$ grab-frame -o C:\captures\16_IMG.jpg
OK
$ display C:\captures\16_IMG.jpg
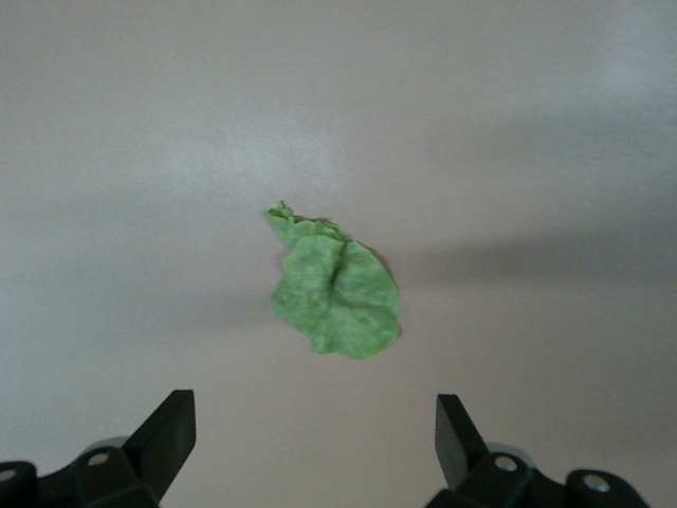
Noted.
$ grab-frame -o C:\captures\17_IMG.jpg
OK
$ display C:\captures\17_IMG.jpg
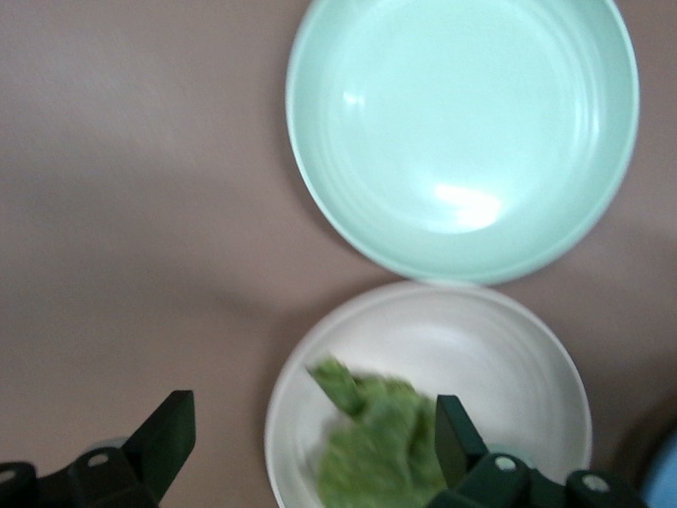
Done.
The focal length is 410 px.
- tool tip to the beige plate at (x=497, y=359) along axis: 3.7 inches
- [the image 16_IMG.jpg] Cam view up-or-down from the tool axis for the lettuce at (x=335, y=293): Up
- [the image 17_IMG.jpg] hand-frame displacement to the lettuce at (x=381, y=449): 1.3 inches right, then 2.4 inches down, then 3.1 inches forward
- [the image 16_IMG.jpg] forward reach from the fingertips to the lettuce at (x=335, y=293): 6.8 inches
